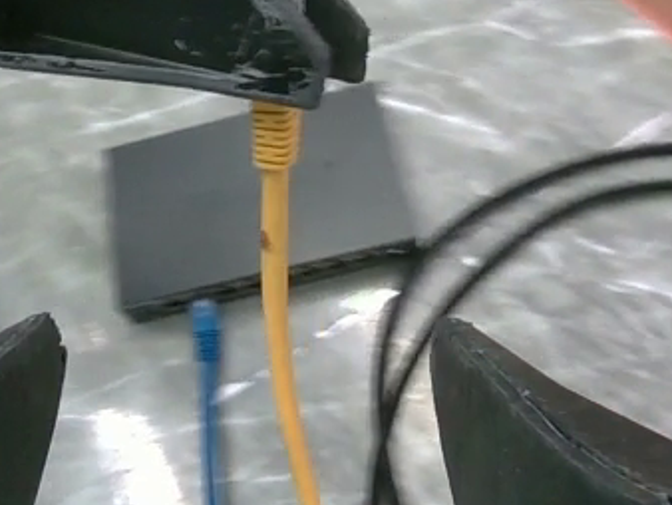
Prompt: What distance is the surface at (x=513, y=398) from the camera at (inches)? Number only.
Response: 4.1

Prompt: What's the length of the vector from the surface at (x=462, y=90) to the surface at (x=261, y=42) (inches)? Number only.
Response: 12.4

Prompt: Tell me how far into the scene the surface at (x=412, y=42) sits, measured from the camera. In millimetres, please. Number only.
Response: 471

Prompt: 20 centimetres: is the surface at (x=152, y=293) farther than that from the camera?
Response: Yes.

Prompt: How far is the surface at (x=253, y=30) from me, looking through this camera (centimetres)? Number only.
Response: 15.2

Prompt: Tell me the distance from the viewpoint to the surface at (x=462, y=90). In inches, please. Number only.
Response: 17.8

